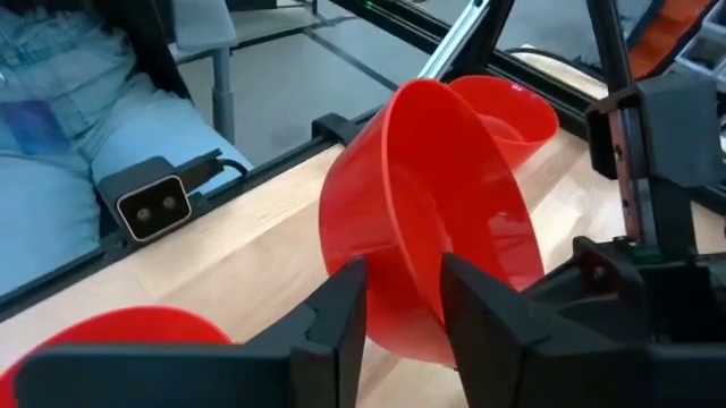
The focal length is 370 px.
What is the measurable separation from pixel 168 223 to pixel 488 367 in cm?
24.6

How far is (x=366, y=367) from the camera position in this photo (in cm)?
22.5

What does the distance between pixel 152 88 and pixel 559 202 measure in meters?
0.612

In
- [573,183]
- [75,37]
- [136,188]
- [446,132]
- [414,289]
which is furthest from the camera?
[75,37]

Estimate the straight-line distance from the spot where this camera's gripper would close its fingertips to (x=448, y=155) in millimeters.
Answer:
90

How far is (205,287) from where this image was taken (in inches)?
9.64

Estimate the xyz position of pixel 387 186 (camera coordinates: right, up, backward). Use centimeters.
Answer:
(0.6, 0.5, -10.2)

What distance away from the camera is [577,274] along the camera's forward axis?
0.504 ft

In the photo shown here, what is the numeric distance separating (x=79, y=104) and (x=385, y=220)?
57.4 centimetres

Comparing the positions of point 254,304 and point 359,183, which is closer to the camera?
point 359,183

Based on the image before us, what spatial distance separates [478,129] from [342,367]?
0.471 feet

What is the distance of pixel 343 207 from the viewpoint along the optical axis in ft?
0.385

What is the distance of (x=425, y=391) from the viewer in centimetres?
22.1

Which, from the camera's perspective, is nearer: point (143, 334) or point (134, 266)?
point (143, 334)

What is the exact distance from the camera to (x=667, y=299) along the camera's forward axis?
0.120m

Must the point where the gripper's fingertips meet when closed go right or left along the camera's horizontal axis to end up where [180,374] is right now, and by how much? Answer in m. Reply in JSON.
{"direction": "left", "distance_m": 0.029}

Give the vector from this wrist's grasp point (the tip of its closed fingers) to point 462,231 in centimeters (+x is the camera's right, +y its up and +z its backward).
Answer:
(4.0, 0.5, -8.3)

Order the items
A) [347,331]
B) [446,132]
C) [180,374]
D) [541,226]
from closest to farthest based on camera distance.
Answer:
1. [180,374]
2. [347,331]
3. [446,132]
4. [541,226]

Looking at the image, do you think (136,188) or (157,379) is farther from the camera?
(136,188)

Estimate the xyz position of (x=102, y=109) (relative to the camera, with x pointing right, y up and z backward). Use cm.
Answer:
(-37.5, 13.8, -52.1)

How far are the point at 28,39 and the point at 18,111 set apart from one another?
8.8 centimetres

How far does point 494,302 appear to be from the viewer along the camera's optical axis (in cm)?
7.4

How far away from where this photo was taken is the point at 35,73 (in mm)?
446

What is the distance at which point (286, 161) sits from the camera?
0.326 metres

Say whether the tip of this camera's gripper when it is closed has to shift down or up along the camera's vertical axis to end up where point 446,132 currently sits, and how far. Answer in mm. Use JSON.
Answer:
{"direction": "up", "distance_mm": 53}

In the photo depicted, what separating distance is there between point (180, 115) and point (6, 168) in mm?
223

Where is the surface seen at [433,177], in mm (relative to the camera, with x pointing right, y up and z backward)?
(35, 14, -187)
